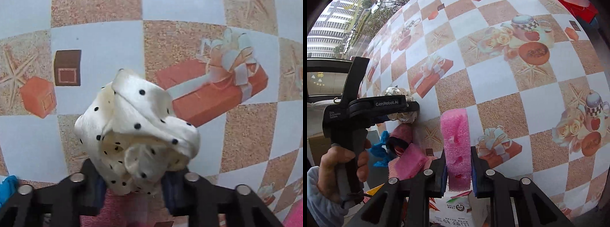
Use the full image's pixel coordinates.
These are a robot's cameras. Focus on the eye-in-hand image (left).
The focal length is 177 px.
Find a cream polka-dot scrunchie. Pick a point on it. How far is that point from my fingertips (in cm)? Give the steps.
Where the fingertips would meet: at (133, 145), depth ~ 13.1 cm
Cream polka-dot scrunchie: at (138, 133), depth ~ 7.4 cm
Ahead = object depth - fingertip depth = 7.4 - 13.1 = -5.7 cm
Right of the fingertips ~ 0.2 cm
Down from the fingertips ~ -2.0 cm
Total distance = sqrt(ahead**2 + right**2 + down**2) = sqrt((-5.7)**2 + 0.2**2 + (-2.0)**2) = 6.0 cm
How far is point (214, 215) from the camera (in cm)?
5.3
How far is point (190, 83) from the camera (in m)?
0.121
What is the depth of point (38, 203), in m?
0.063
